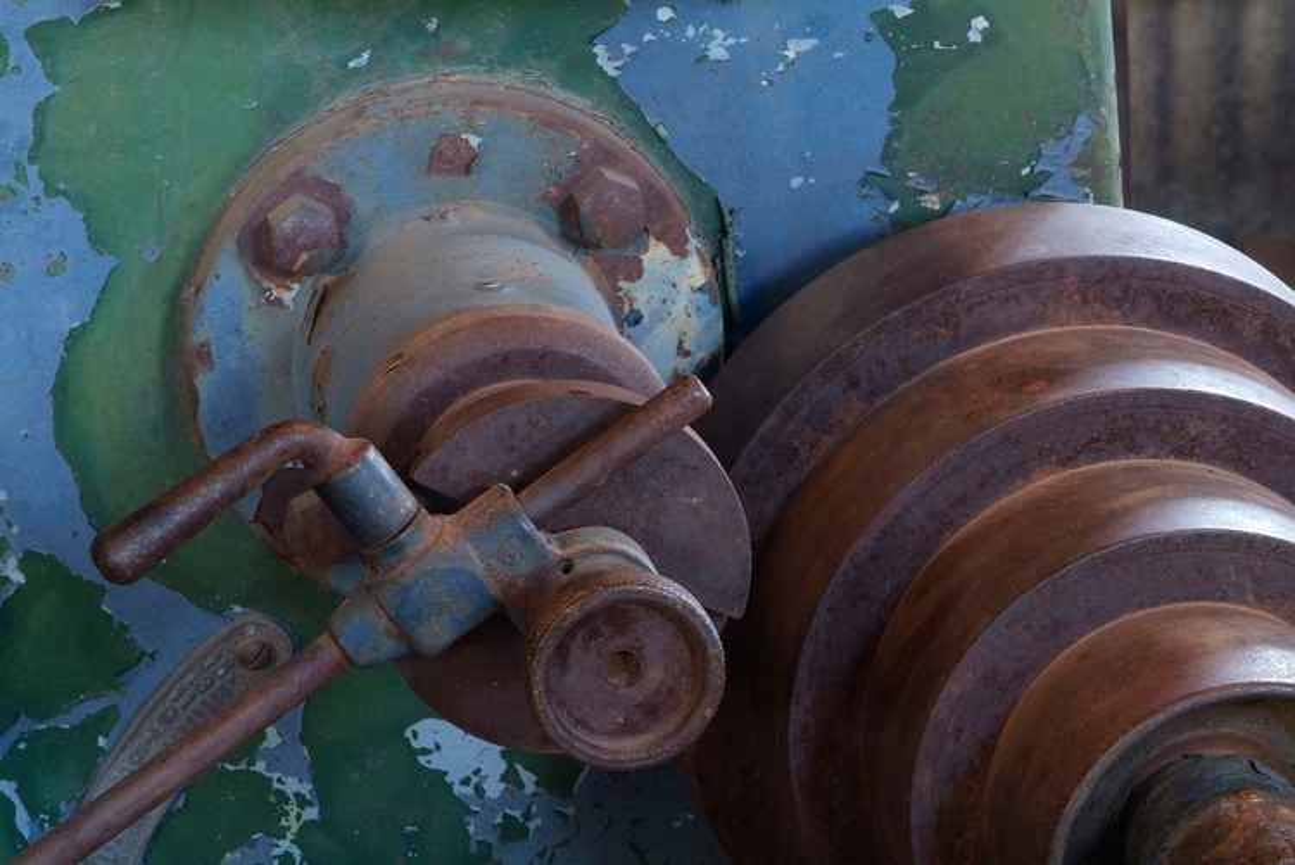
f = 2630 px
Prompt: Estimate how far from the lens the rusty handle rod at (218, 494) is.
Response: Maybe 0.96 m.

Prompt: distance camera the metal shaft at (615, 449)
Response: About 0.99 m from the camera.

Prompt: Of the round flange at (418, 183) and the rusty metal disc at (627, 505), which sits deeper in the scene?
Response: The round flange is further.

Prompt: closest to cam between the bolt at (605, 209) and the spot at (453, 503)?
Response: Pretty sure it's the spot at (453, 503).

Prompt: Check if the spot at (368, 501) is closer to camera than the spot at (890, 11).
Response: yes

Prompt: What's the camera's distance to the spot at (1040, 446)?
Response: The depth is 1.09 m.

